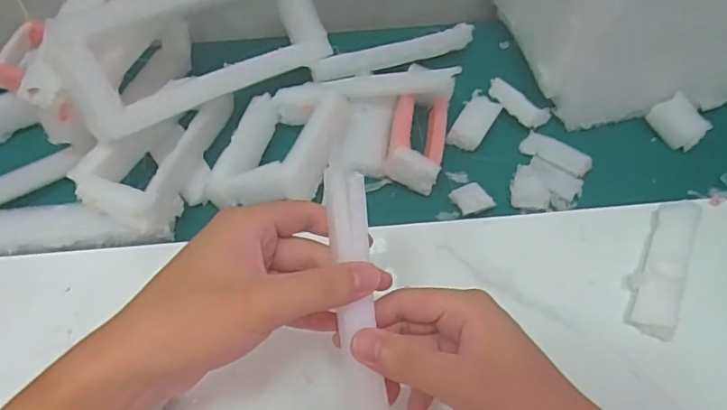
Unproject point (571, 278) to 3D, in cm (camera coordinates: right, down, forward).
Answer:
(15.7, 5.6, 41.8)

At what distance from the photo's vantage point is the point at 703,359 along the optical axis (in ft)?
1.23

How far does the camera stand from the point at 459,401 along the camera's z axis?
0.27 meters

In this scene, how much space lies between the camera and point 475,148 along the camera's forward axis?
0.50 m

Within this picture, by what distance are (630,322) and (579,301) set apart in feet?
0.12

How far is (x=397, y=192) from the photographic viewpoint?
0.48 m

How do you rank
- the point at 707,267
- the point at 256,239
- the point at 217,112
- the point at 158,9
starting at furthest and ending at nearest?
the point at 217,112, the point at 158,9, the point at 707,267, the point at 256,239

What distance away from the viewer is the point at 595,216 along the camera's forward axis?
0.45 m

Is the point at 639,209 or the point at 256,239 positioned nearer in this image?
the point at 256,239

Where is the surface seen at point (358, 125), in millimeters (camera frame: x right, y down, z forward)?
(-4, -71, 500)

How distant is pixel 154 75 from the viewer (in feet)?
1.84

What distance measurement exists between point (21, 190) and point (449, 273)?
1.178 ft

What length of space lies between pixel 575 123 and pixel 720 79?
0.14 metres

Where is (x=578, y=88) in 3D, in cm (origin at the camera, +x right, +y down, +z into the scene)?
(19.1, -10.3, 49.0)

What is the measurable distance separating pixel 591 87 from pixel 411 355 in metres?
0.33

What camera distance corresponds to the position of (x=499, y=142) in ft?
1.66

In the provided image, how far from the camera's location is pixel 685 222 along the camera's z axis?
0.43 meters

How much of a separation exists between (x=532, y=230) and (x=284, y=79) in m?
0.28

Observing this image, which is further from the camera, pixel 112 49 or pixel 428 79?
pixel 428 79

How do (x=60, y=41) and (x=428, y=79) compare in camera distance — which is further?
(x=428, y=79)

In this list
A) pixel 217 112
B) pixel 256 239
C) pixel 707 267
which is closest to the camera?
pixel 256 239

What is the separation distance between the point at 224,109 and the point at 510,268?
0.29 meters

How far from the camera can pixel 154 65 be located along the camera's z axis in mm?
558
